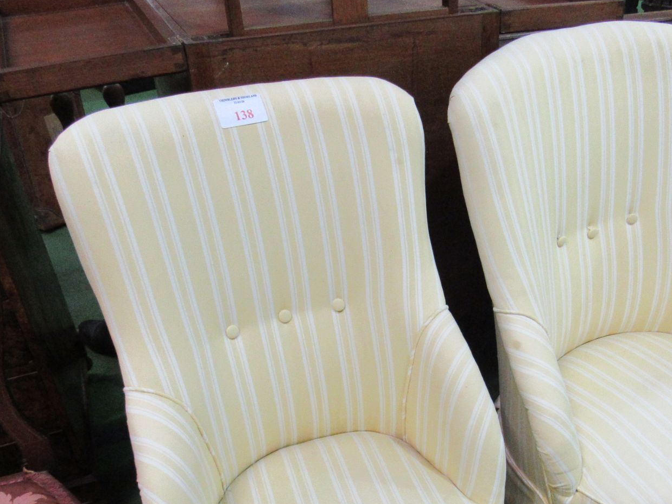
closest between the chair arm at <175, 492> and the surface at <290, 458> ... chair arm at <175, 492>
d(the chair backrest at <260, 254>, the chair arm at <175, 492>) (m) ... 0.35
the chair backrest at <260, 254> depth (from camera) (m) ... 1.32
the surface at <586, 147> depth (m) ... 1.51
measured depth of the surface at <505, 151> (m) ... 1.38
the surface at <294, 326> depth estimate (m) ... 1.40
